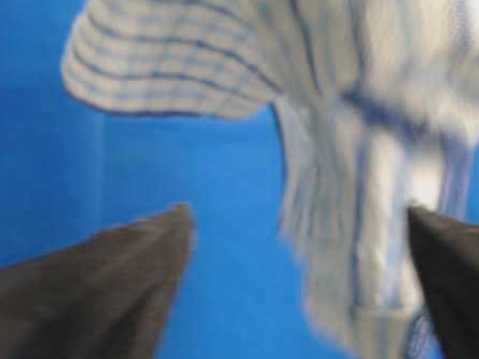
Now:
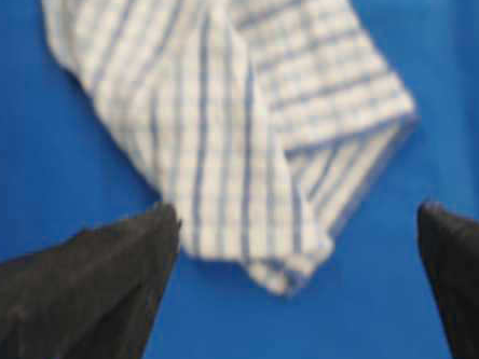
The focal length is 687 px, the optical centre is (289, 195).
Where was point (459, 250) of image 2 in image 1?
on the gripper
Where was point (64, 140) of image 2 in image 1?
hidden
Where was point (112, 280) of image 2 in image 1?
on the gripper
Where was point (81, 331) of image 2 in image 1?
on the gripper
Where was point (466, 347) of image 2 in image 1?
on the gripper
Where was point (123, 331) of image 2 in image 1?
on the gripper
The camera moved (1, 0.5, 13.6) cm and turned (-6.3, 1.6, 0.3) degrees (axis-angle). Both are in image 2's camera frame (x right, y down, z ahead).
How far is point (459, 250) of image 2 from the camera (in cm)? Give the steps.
Match in image 1: it moves with the camera, so can't triangulate
Depth by eye ≈ 13.2 cm
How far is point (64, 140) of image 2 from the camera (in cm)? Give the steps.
Match in image 1: hidden, so can't triangulate
Depth by eye ≈ 39.4 cm
